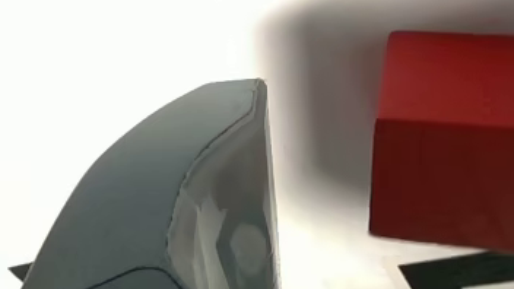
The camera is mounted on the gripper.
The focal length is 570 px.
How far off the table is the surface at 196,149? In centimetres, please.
7.5 cm
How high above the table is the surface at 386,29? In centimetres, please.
0.0 cm
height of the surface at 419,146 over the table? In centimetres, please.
3.9 cm
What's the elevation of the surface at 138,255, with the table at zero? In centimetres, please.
9.8 cm
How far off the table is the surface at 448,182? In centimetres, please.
3.9 cm
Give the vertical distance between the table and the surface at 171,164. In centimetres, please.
7.9 cm
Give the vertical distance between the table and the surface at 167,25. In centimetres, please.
0.0 cm
